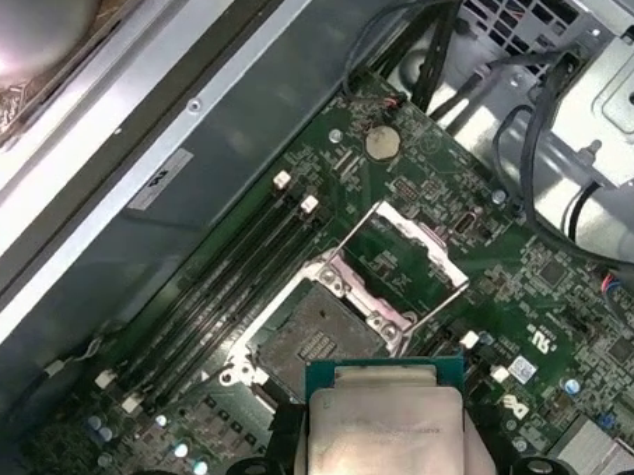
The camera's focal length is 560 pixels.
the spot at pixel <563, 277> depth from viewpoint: 31.0 cm
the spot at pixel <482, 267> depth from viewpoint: 31.4 cm
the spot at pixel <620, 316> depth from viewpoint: 30.5 cm
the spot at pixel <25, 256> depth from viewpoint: 17.9 cm
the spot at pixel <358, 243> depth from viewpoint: 32.0 cm
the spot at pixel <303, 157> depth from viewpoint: 32.4 cm
